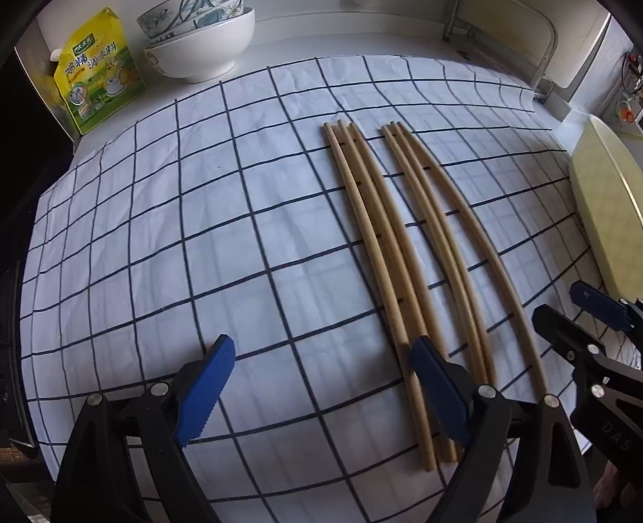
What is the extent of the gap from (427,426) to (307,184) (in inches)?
6.19

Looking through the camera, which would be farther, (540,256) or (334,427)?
(540,256)

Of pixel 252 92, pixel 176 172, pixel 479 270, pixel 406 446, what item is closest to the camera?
pixel 406 446

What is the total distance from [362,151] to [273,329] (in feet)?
0.43

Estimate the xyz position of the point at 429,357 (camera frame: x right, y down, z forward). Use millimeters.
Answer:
(45, 40, 94)

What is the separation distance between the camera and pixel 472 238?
145 mm

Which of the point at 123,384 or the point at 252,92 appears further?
the point at 252,92

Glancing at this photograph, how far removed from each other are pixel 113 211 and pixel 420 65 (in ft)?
1.08

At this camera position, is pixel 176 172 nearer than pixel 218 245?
No

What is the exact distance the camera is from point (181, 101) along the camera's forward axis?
0.18 meters

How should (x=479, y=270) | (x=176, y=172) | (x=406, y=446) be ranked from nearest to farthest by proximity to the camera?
(x=406, y=446), (x=479, y=270), (x=176, y=172)

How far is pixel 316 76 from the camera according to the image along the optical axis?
195 mm

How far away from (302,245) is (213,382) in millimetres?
85

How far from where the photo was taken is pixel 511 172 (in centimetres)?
17.1

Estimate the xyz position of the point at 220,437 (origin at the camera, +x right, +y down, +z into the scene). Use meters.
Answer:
(-0.053, 0.091, 0.101)

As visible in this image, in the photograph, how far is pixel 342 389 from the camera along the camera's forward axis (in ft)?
0.37

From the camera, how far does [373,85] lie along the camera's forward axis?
7.96 inches

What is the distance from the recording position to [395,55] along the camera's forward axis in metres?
0.20

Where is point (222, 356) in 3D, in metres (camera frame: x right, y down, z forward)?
(-0.044, 0.042, 0.101)

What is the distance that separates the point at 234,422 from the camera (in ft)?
0.34

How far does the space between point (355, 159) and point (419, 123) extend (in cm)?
8.4

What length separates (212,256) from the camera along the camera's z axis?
0.456ft

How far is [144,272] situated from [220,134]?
0.12m
